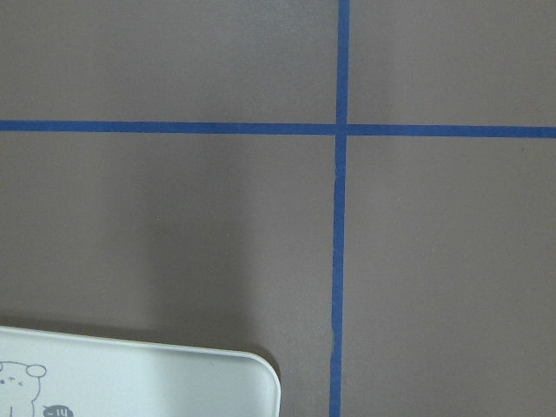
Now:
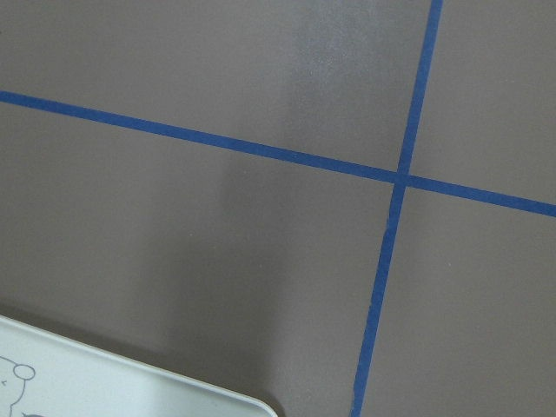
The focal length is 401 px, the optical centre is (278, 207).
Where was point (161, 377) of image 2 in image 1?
[157, 350]
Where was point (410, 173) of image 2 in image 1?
[348, 122]
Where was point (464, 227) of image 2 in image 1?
[406, 163]
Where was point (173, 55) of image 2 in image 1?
[104, 52]
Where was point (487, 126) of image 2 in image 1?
[412, 64]
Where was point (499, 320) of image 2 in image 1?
[451, 240]
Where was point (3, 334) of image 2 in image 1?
[8, 342]
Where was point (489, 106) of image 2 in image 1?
[411, 44]
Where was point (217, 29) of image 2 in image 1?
[140, 19]
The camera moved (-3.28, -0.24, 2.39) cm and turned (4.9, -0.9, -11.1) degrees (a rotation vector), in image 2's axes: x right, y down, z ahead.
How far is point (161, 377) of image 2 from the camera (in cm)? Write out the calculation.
Match in image 1: (157, 350)
Lens distortion: small
With the camera's turn undone = (157, 350) rotated by (-4.9, 0.9, 11.1) degrees = (131, 362)
Disparity in x = 131 - 161 = -30 px
Pixels from centre = 131 - 278 = -147 px
Depth = (focal length × move right - pixels from centre × move ahead) / disparity = (401 × (-3.28) - (-147) × 2.39) / (-30) = (-1315.28 - (-351.33)) / (-30) = -963.95 / (-30) = 32.1 cm
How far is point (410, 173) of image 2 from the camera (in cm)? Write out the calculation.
Match in image 1: (348, 122)
Lens distortion: small
With the camera's turn undone = (348, 122) rotated by (-4.9, 0.9, 11.1) degrees = (365, 172)
Disparity in x = 365 - 410 = -45 px
Pixels from centre = 365 - 278 = 87 px
Depth = (focal length × move right - pixels from centre × move ahead) / disparity = (401 × (-3.28) - 87 × 2.39) / (-45) = (-1315.28 - 207.93) / (-45) = -1523.21 / (-45) = 33.8 cm
